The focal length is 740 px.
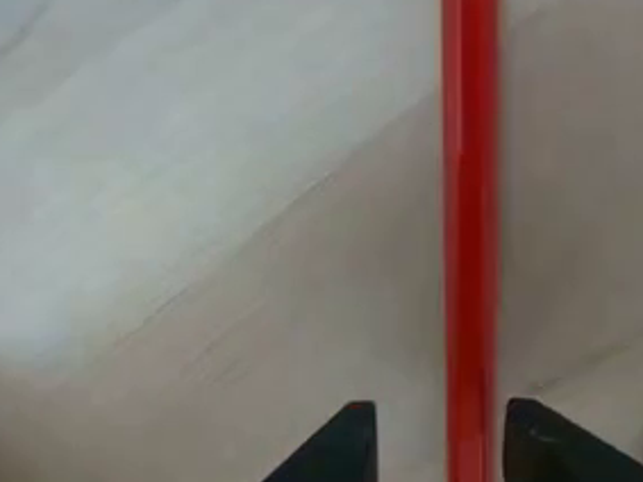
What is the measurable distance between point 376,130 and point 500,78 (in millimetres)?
19

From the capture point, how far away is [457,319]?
11.2cm

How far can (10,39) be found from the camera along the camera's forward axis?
0.398 ft

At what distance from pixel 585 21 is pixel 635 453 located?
0.07m

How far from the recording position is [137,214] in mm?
123

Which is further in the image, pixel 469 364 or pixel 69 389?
pixel 69 389

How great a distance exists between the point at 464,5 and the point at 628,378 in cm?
6.0

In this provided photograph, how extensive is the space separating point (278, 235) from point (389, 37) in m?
0.03

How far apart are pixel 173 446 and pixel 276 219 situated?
0.05 m

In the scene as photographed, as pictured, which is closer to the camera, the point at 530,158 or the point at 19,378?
the point at 530,158

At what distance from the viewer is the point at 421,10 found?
0.340 ft

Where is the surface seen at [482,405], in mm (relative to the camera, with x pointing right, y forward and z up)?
(26, 114, -26)

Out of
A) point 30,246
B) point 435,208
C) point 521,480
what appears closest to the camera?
point 521,480

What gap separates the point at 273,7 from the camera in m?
0.11

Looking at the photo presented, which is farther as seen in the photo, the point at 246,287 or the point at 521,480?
the point at 246,287

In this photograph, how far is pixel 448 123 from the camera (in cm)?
10.6

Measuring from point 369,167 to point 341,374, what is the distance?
0.04 meters

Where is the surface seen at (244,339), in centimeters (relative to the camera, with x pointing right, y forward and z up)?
(-1.3, 12.4, -1.7)

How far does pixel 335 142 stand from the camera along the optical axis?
4.39 inches

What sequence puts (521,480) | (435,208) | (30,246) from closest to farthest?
(521,480) → (435,208) → (30,246)

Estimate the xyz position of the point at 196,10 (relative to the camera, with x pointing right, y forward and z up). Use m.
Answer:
(-0.018, 0.112, 0.033)

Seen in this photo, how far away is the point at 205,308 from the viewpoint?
4.90 inches

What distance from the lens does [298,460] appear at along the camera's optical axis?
0.271ft
